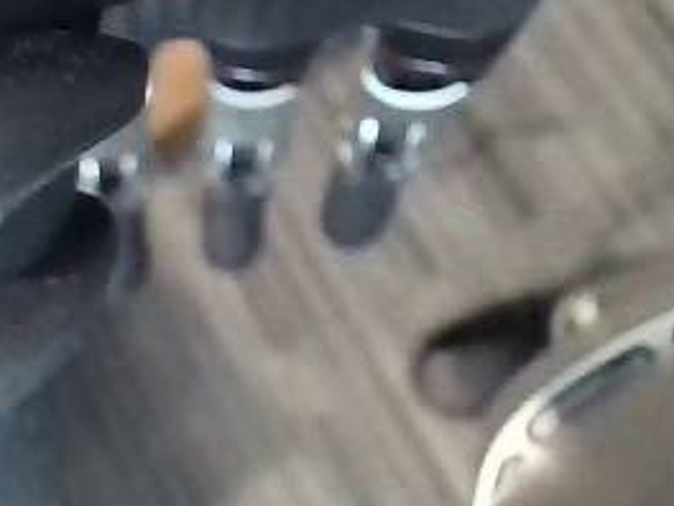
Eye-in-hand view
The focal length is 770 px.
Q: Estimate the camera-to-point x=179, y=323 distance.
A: About 58.5 centimetres
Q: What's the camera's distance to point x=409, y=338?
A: About 56.3 centimetres
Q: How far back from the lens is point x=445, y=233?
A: About 57.1 centimetres
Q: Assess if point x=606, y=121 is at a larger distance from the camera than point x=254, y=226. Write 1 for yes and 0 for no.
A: 1
